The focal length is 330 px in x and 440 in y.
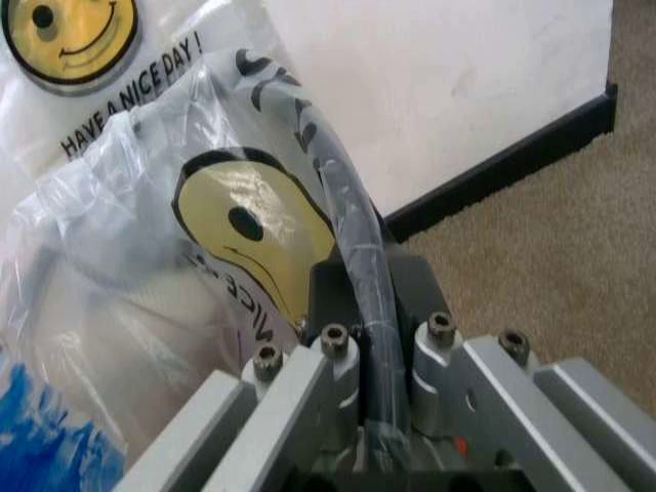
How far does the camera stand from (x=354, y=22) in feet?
1.185

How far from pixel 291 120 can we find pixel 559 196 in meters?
0.475

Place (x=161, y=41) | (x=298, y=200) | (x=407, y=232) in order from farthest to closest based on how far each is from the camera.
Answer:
(x=407, y=232) > (x=161, y=41) > (x=298, y=200)

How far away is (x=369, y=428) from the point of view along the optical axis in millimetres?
94

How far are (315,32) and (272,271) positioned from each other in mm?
272

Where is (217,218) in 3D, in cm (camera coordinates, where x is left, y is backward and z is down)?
(5.1, -15.9, -1.0)

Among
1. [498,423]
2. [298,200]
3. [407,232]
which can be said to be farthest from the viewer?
[407,232]

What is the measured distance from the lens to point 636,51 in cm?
49.7

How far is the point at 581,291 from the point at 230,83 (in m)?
0.442

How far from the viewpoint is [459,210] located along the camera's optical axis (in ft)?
1.697

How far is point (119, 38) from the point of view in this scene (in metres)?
0.334

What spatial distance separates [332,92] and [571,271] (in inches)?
13.29

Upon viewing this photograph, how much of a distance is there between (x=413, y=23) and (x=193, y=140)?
31.1cm

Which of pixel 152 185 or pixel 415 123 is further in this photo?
pixel 415 123

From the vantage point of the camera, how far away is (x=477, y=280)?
0.460 metres

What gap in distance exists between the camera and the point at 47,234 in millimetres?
169

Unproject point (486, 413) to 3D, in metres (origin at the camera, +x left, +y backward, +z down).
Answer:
(-0.036, -0.073, 0.027)

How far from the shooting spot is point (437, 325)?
0.090m

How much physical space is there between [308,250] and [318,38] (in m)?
0.279

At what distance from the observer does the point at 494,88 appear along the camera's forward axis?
41.9 cm

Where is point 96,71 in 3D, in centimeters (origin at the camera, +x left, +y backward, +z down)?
(23.5, -34.2, -13.7)

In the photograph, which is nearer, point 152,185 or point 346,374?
point 346,374

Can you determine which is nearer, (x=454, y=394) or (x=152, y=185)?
(x=454, y=394)
